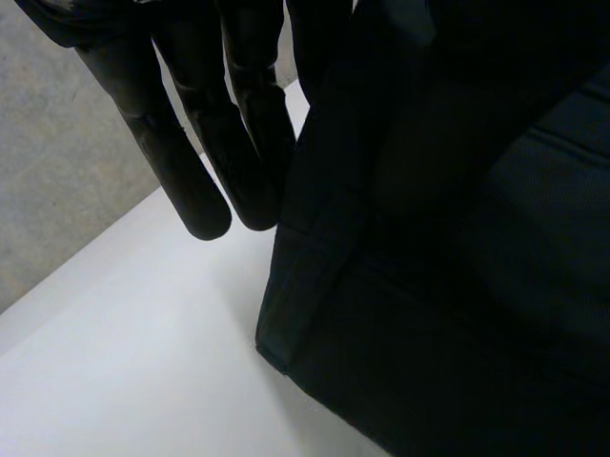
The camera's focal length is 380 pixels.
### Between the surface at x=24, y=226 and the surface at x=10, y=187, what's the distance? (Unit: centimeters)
About 5.3 centimeters

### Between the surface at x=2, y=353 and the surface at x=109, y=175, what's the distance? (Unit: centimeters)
About 24.4 centimeters

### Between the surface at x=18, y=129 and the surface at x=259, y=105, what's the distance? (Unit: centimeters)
About 46.4 centimeters

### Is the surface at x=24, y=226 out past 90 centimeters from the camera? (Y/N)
N

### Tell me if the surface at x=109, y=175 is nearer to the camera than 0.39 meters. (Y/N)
N

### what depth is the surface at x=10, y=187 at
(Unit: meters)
About 0.466 meters

